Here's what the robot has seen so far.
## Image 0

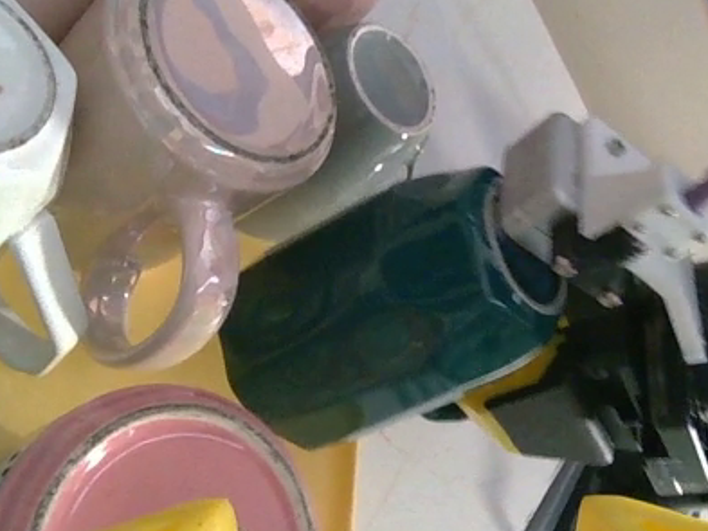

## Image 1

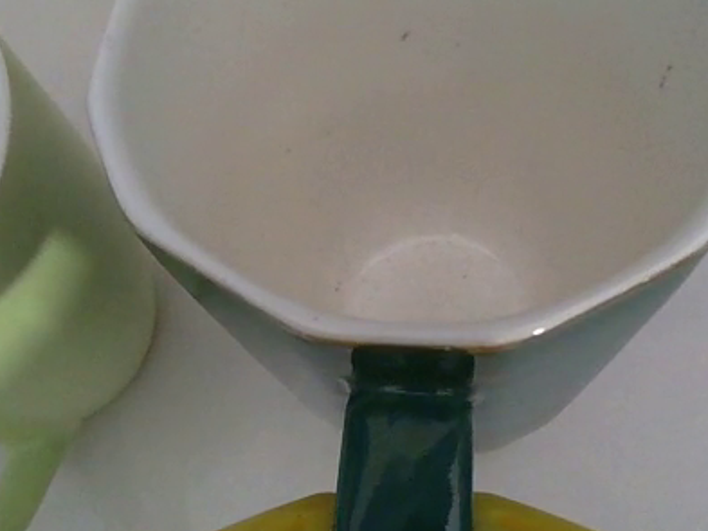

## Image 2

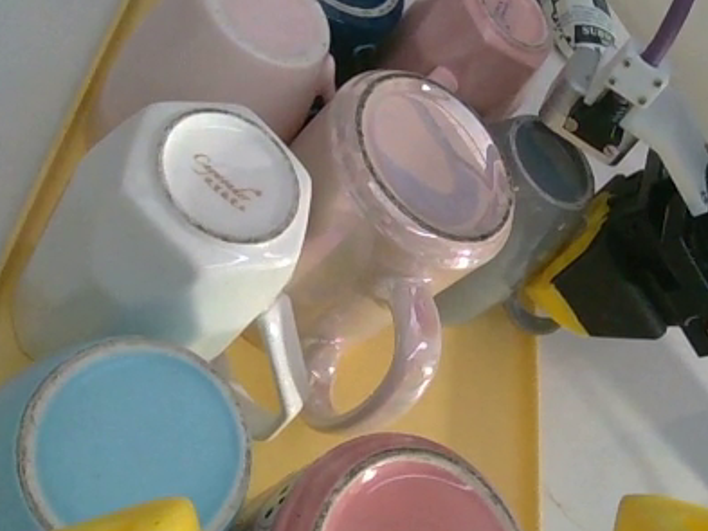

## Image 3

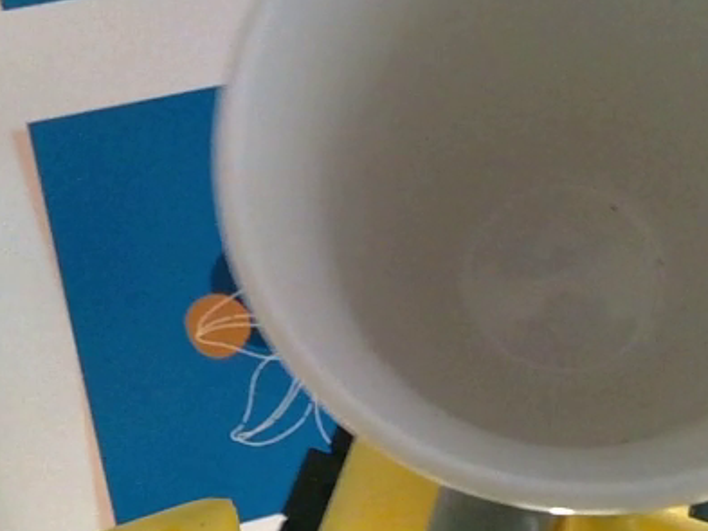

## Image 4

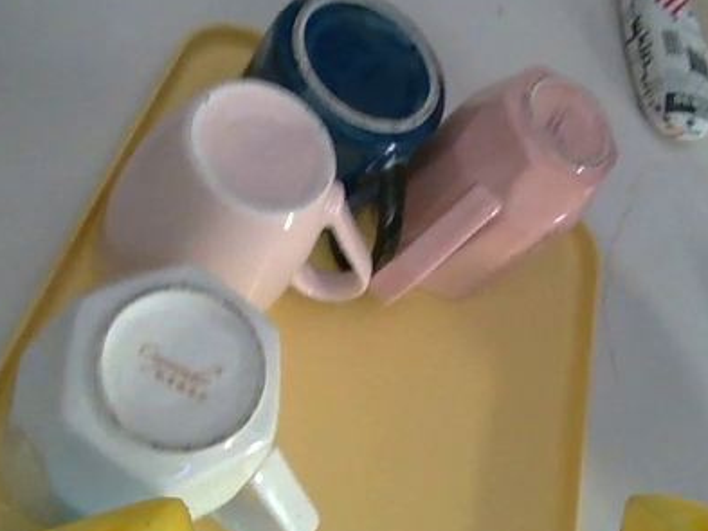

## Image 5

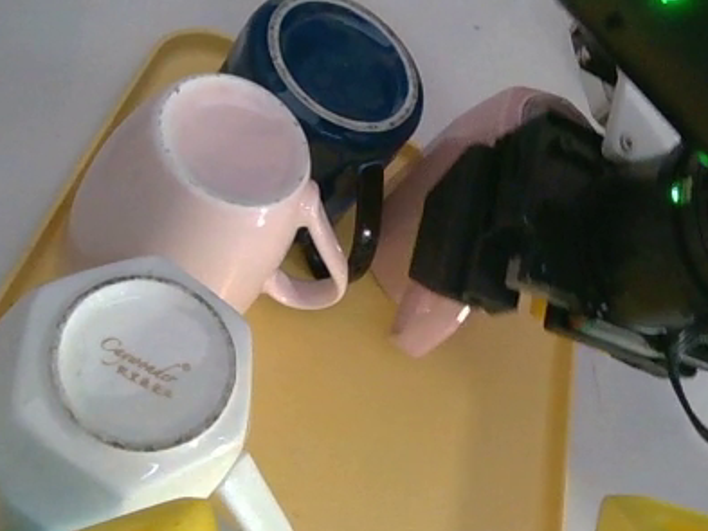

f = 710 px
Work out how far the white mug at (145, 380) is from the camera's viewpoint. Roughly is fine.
18 cm.
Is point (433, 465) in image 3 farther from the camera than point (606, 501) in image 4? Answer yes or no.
No.
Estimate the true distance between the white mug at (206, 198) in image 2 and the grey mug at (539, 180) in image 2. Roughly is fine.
17 cm.
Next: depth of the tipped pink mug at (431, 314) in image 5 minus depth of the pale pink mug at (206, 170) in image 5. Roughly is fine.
7 cm.
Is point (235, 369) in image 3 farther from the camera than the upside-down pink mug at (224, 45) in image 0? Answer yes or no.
Yes.
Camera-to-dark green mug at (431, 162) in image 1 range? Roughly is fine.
15 cm.
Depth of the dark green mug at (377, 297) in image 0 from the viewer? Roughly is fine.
23 cm.
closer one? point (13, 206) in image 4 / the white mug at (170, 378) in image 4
The white mug at (170, 378) in image 4.
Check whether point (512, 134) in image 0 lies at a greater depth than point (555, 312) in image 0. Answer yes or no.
Yes.
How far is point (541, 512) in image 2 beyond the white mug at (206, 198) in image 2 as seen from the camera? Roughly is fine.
16 cm.
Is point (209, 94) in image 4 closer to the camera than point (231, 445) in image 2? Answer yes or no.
No.
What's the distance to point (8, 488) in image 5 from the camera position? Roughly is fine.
18 cm.
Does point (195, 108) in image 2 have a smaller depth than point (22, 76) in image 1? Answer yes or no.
No.
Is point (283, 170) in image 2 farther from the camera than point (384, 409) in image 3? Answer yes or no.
Yes.
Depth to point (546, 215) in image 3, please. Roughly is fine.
10 cm.
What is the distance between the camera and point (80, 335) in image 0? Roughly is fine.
23 cm.
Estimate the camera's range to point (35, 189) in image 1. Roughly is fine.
12 cm.
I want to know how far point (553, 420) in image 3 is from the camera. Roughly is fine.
9 cm.
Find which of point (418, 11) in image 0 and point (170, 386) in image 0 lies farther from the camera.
Point (418, 11) in image 0.
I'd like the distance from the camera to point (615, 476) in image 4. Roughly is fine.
38 cm.
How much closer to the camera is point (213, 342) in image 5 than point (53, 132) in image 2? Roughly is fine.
12 cm.
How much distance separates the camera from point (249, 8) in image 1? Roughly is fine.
11 cm.
